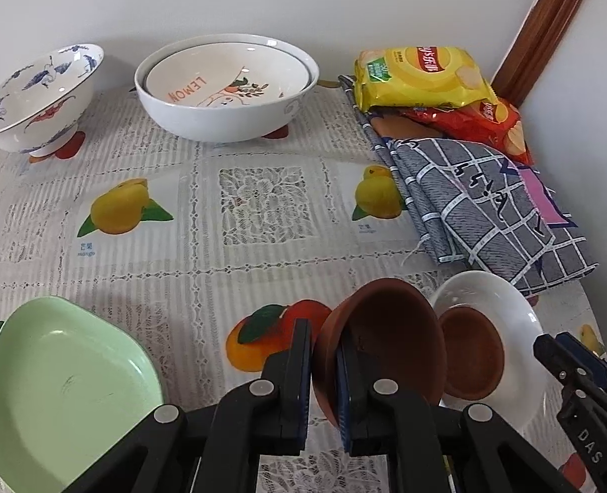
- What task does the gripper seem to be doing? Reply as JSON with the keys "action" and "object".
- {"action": "holding and moving", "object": "brown bowl"}
- Is the brown clay bowl at (391, 343) farther from the camera than the surface at (200, 38)?
- No
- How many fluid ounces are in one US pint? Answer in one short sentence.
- One US pint is 16 US fluid ounces.
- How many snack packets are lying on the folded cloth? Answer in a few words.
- Two packets
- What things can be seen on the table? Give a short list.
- Bowls, a green plate, snack packets, a folded cloth, a patterned tablecloth
